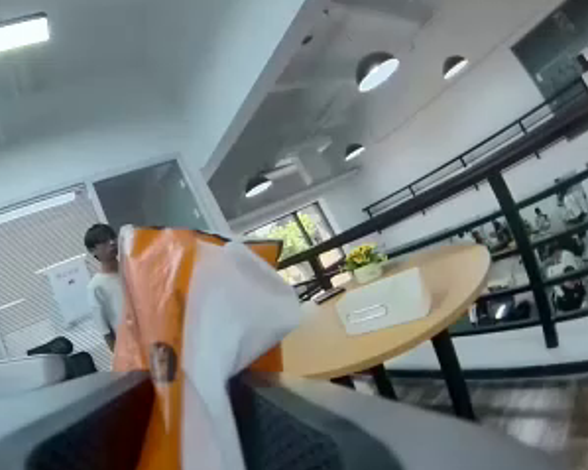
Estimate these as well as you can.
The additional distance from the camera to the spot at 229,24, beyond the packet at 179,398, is 155 cm.
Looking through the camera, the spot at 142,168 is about 224 cm away.
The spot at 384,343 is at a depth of 71 cm.
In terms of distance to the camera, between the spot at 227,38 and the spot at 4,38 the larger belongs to the spot at 227,38.
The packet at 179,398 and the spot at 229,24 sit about 213 cm from each other.
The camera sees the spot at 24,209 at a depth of 157 cm.
